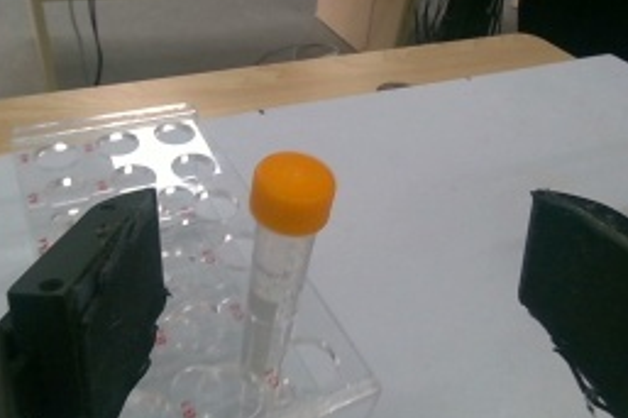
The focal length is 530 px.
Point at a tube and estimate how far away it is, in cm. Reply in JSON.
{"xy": [274, 277], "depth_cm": 14.5}
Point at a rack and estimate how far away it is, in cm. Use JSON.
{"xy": [123, 167], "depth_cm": 20.7}
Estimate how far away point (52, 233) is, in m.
0.178
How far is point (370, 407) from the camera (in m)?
0.148
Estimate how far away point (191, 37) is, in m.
2.013
